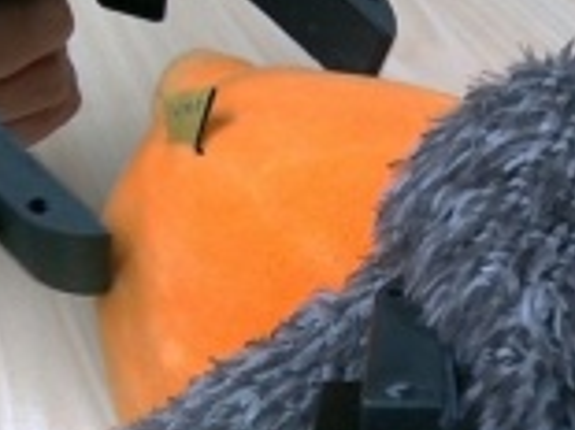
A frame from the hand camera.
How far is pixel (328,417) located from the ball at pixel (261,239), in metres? 0.040 m
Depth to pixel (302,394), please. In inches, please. 3.5 in
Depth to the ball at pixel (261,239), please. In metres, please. 0.117 m
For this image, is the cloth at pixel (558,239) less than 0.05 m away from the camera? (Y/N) N
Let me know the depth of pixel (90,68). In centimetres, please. 37.4 cm
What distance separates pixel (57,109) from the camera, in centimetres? 23.7 cm
